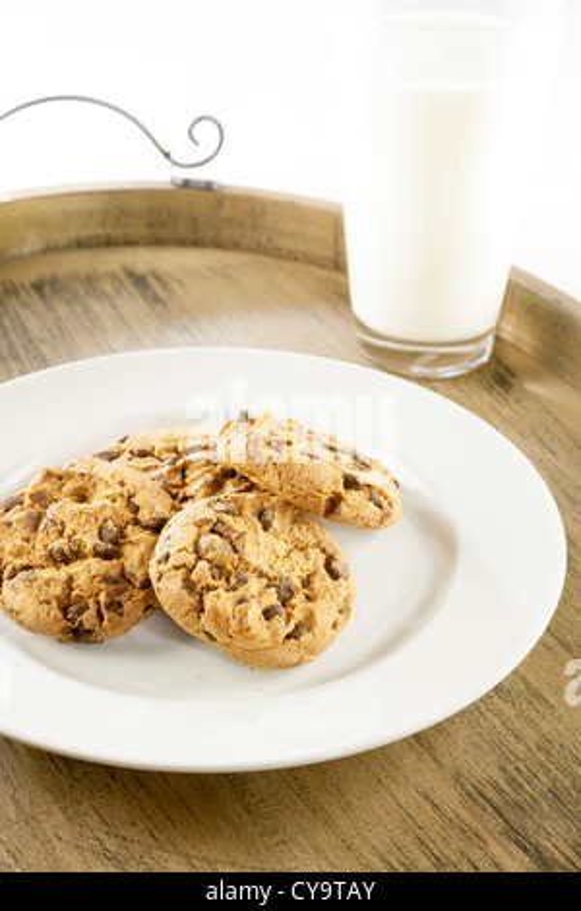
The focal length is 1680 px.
In real life, the white milk at (436, 173) is about 0.122 m long.
The true width of the white milk at (436, 173) is 0.067 m.
In this photo, of the chocolate chip cookie at (254, 578) and the white milk at (436, 173), the one closer to the camera is the chocolate chip cookie.
The distance from the white milk at (436, 173) to the chocolate chip cookie at (254, 578) is 0.184 m.
Width-wise, the chocolate chip cookie at (254, 578) comes in at 0.064 m.
